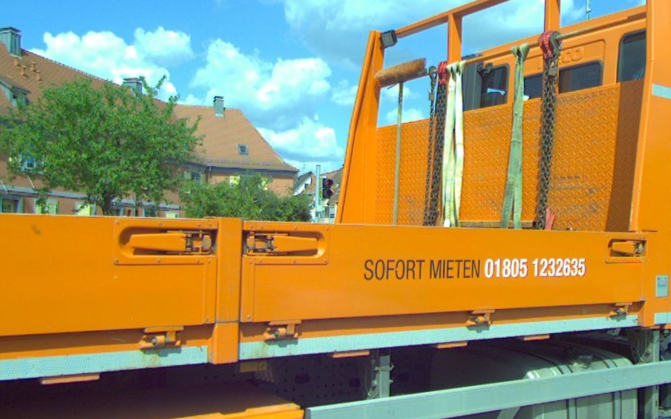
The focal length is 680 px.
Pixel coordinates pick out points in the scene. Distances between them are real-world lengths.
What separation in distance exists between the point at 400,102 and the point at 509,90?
0.98 metres

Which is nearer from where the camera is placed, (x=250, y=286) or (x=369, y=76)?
(x=250, y=286)

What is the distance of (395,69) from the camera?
5167 mm

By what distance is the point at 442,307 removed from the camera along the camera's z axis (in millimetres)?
2516

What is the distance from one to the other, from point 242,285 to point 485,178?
274 centimetres

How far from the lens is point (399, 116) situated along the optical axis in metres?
5.09

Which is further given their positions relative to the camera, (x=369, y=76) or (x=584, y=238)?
(x=369, y=76)

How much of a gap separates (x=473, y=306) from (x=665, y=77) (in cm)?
234

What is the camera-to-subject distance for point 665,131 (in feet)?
11.5

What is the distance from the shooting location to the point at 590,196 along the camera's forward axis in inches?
149

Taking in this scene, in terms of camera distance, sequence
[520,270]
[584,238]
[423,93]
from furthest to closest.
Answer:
[423,93], [584,238], [520,270]

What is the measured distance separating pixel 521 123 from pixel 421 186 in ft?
3.05

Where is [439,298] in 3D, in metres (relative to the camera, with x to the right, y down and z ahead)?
(0.38, 0.31, 2.51)

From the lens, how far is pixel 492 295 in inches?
106

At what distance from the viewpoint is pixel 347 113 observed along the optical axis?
191 inches

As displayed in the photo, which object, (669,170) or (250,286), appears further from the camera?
(669,170)

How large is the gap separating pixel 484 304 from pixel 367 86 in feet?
9.92

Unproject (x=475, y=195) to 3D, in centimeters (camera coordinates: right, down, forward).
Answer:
(90, -8, 448)

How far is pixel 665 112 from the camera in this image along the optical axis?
352 centimetres

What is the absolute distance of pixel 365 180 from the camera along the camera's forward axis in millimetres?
5423

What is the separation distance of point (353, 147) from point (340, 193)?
1.21 feet

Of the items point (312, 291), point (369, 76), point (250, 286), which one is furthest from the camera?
point (369, 76)

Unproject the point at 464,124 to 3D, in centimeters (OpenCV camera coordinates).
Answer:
(85, -54, 459)
